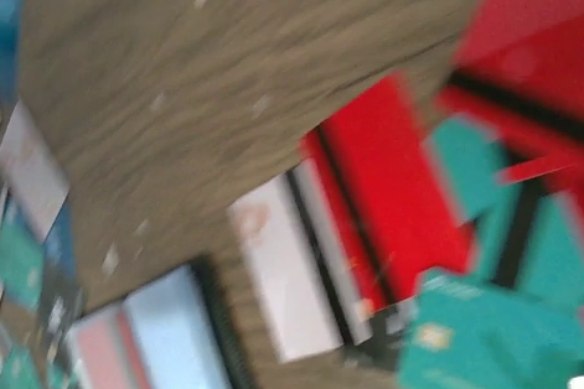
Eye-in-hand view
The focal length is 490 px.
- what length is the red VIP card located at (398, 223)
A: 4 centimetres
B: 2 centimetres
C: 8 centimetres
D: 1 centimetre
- C
